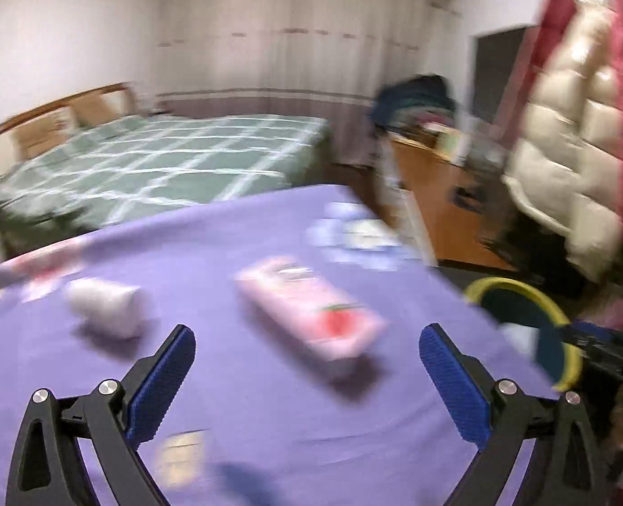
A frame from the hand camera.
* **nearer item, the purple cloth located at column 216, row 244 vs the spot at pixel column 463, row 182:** the purple cloth located at column 216, row 244
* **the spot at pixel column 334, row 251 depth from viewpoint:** 34.1 centimeters
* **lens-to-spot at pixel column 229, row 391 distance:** 18.9 centimeters
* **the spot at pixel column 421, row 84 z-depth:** 213.6 centimeters
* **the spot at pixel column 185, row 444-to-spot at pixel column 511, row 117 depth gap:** 38.1 centimeters
